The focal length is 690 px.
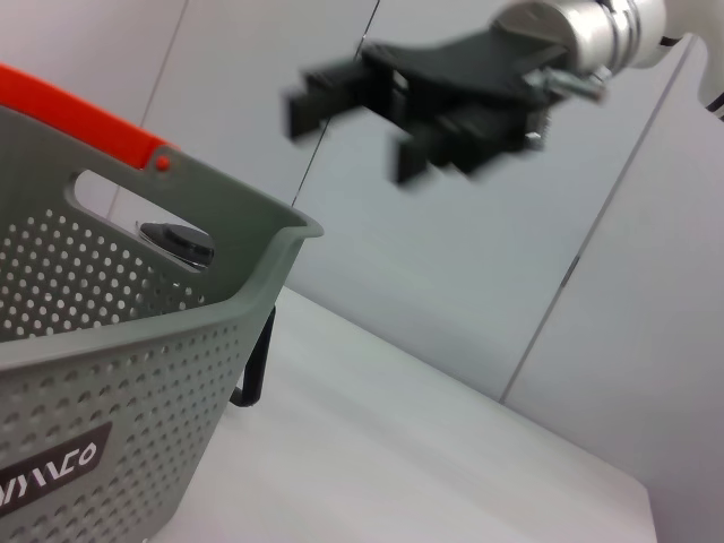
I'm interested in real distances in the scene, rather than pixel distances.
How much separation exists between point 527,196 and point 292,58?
36.8cm

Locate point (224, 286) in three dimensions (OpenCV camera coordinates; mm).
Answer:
(-78, 6, 411)

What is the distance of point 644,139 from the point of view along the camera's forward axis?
800 mm

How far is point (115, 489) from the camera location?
289 millimetres

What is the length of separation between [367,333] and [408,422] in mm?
253

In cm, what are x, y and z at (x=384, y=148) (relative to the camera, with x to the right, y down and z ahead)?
(3.8, -17.0, 91.9)

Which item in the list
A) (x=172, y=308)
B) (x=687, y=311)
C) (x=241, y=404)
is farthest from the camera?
(x=687, y=311)

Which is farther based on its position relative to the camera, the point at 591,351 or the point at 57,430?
the point at 591,351

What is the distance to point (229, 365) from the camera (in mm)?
343

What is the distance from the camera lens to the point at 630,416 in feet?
2.72

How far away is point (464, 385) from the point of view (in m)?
0.89

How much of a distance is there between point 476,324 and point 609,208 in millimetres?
213

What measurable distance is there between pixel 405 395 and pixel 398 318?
18.5cm

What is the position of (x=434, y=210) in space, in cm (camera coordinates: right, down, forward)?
(10.4, -8.5, 90.0)

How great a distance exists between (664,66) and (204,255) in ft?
1.91

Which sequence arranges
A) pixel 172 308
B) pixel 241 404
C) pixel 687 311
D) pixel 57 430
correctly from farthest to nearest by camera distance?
pixel 687 311 > pixel 241 404 > pixel 172 308 > pixel 57 430

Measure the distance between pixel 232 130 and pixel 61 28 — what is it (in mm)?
257

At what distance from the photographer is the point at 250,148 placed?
979 millimetres

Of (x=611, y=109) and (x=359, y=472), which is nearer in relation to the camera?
(x=359, y=472)

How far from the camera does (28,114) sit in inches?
17.42

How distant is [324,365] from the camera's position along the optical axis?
2.422ft

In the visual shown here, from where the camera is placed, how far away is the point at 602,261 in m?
0.83
